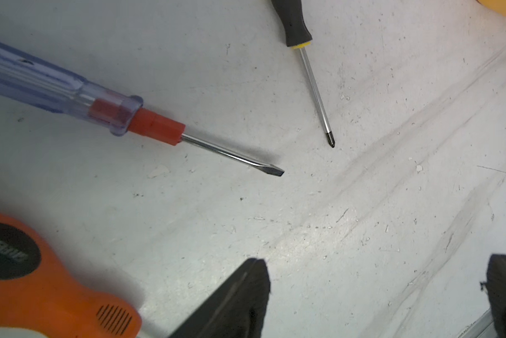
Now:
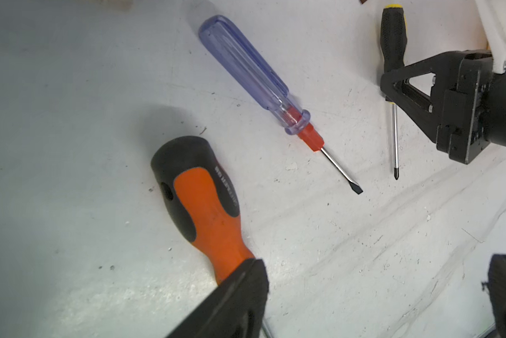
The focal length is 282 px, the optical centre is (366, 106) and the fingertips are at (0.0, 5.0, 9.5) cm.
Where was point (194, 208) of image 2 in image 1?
out of view
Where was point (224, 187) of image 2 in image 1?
out of view
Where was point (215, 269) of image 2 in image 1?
[47, 335]
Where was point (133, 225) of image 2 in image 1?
out of view
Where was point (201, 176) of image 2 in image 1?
out of view
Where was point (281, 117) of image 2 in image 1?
[90, 117]
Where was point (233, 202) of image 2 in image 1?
[15, 256]
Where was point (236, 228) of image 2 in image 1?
[44, 283]
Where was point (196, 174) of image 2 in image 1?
out of view
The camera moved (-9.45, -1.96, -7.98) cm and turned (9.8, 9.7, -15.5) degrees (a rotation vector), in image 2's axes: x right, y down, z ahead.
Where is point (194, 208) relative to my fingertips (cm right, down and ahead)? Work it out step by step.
Match in image 1: out of view, so can't triangulate
Depth by eye ≈ 13.9 cm
Right of the camera ≈ -8.6 cm
Down from the camera ≈ 4.7 cm
From the fingertips = (right, down, depth) − fingertips = (-8.6, 4.7, 13.9) − (0.0, 5.0, 9.5) = (-8.6, -0.3, 4.4) cm
Would closing now pinch that exact spot? no
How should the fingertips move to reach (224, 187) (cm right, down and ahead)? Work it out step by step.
Match in image 1: out of view, so can't triangulate
Depth by eye ≈ 15.3 cm
Right of the camera ≈ -7.8 cm
Down from the camera ≈ 4.1 cm
From the fingertips = (right, down, depth) − fingertips = (-7.8, 4.1, 15.3) − (0.0, 5.0, 9.5) = (-7.8, -0.9, 5.8) cm
Would closing now pinch that exact spot? no
